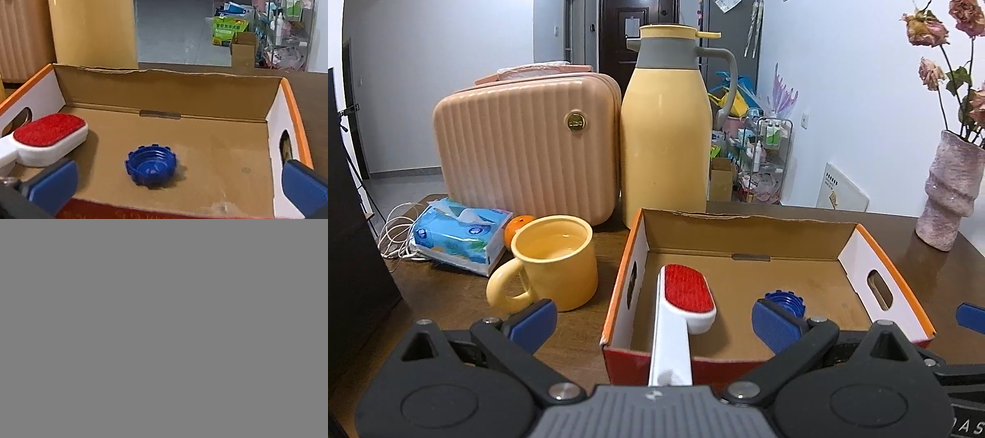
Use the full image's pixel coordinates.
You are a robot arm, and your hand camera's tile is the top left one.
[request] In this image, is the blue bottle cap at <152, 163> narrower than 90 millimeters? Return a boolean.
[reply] true
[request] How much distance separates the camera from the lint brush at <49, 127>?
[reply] The camera is 326 millimeters from the lint brush at <49, 127>.
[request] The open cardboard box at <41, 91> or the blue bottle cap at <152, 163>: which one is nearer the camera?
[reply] Pretty sure it's the blue bottle cap.
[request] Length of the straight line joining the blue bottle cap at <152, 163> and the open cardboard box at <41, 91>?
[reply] About 195 millimeters apart.
